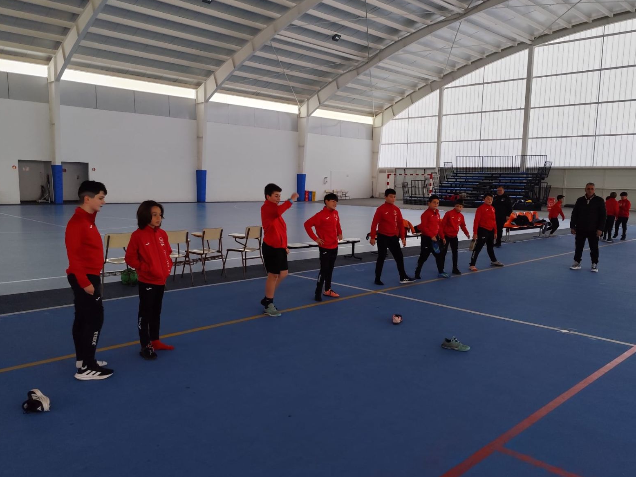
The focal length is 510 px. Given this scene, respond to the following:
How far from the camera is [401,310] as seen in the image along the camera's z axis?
300 inches

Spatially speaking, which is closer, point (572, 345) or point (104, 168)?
point (572, 345)

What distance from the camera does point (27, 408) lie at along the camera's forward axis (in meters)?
4.25

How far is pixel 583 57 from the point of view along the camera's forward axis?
106 ft

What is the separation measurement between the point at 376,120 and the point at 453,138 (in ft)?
25.2

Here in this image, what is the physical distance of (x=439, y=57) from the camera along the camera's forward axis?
1396 inches

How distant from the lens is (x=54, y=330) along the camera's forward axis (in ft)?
21.2

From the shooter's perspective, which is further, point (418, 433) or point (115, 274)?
point (115, 274)

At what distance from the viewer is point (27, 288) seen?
28.4ft

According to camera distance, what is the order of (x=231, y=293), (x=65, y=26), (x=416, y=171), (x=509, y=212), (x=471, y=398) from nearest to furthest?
(x=471, y=398) < (x=231, y=293) < (x=509, y=212) < (x=65, y=26) < (x=416, y=171)

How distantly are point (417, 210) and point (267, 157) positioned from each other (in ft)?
39.3

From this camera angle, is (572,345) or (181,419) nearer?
(181,419)

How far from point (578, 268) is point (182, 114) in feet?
89.1

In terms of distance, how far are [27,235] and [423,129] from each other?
1268 inches

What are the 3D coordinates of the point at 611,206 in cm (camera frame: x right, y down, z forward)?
(1001, -109, 1683)

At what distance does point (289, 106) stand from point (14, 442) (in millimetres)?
36097

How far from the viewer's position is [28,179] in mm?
28178

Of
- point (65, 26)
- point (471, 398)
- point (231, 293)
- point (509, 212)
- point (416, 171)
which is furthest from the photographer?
point (416, 171)

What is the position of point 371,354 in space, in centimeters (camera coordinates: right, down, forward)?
(61, 131, 566)

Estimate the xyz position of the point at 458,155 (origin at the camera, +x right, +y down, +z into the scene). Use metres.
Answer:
(11.02, -6.47, 39.34)

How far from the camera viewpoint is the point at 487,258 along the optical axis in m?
12.9

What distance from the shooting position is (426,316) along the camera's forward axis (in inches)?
288

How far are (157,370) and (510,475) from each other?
351 cm
